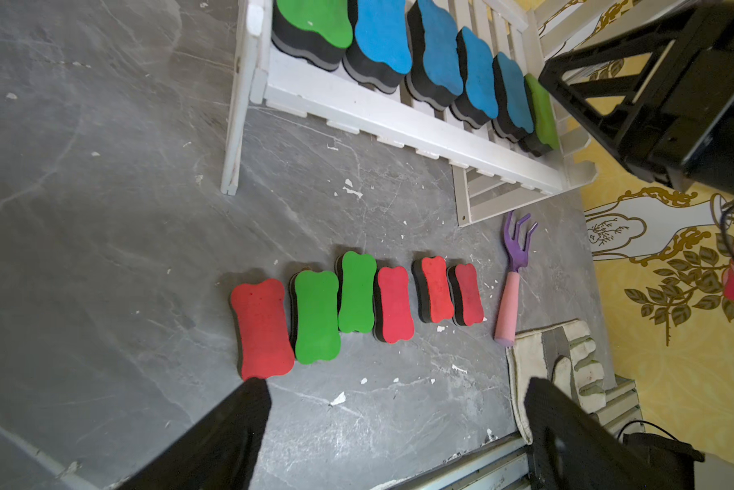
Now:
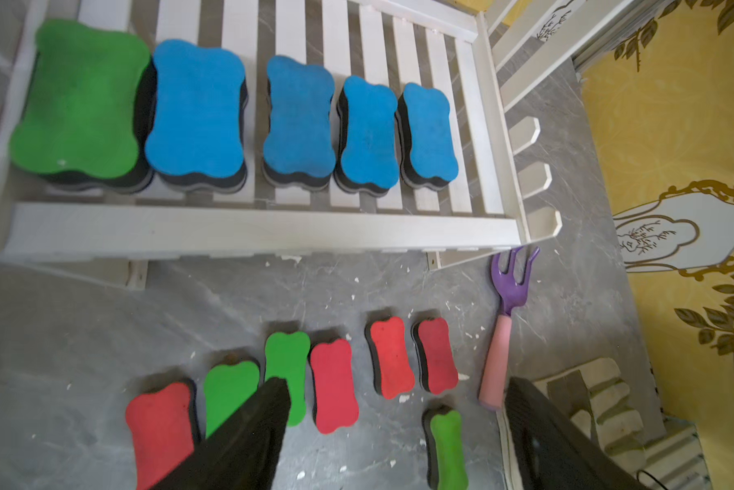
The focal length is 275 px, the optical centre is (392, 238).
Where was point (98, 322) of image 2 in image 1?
[194, 217]
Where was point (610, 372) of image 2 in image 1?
[583, 331]
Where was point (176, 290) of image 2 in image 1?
[261, 202]
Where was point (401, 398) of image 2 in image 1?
[439, 328]
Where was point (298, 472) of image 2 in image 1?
[361, 377]
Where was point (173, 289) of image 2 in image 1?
[259, 200]
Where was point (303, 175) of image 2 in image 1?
[444, 90]
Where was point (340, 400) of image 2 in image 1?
[400, 317]
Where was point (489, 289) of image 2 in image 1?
[501, 251]
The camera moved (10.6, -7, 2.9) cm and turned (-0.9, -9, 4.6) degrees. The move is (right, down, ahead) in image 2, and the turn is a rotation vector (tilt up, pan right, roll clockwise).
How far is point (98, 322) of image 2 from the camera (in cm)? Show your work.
In image 1: (194, 217)
Lens distortion: small
Corrected for the turn = (194, 217) rotated by (0.9, 9, -4.6) degrees = (252, 228)
Shift in x = 252 - 98 = 154 px
Pixels from centre = 252 - 392 = -140 px
Depth = (focal length * move right - pixels from centre * move ahead) / shift = (275 * 10.6 - (-140) * 2.9) / 154 = (2915 - (-406)) / 154 = 3321 / 154 = 21.6 cm
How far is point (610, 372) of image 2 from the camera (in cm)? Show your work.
In image 1: (583, 331)
Lens distortion: small, but non-square pixels can throw off triangulation
Depth ~ 41.5 cm
